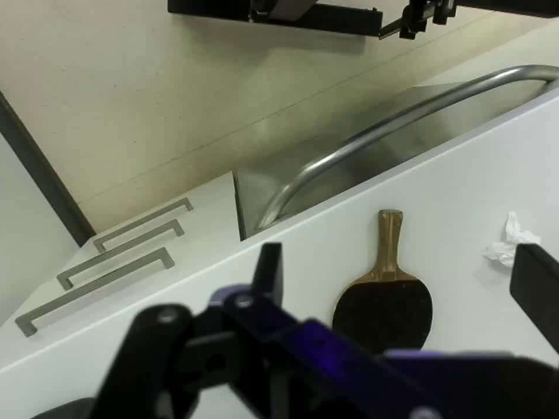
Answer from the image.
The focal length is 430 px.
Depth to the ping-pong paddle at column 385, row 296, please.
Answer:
Roughly 57.3 centimetres.
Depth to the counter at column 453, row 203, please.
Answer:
Roughly 53.0 centimetres.
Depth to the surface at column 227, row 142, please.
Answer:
Roughly 98.4 centimetres.
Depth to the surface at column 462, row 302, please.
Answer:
Roughly 57.8 centimetres.
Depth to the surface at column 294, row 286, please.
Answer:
Roughly 54.4 centimetres.
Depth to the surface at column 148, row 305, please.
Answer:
Roughly 55.8 centimetres.
